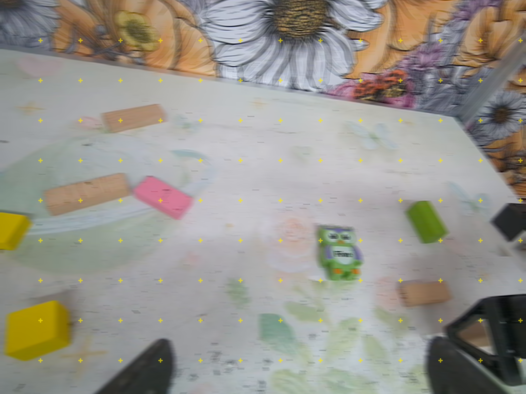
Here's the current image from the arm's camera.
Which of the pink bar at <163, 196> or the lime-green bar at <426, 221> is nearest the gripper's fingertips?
pink bar

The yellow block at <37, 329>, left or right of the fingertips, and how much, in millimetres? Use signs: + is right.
-207

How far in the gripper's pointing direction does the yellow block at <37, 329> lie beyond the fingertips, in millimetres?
84

